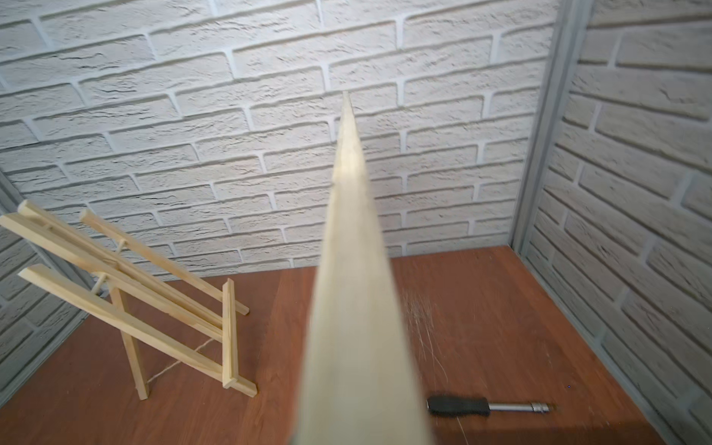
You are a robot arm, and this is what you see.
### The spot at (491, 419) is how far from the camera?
Approximately 38.6 cm.

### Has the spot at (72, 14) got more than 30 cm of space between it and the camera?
Yes.

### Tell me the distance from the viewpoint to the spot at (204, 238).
Approximately 61.8 cm.

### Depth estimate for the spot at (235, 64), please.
Approximately 44.4 cm.

